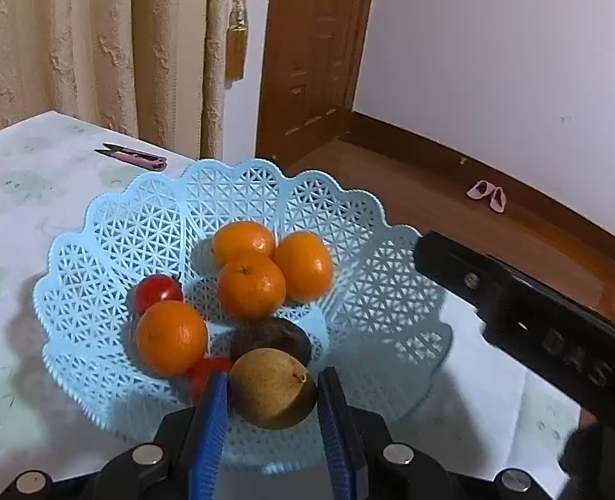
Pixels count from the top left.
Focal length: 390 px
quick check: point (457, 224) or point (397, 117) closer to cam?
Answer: Point (457, 224).
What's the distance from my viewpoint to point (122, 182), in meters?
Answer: Around 0.34 m.
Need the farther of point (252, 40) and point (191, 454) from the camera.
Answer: Point (252, 40).
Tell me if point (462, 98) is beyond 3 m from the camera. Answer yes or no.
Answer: No.
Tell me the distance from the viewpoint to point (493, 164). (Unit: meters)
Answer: Around 2.17 m.
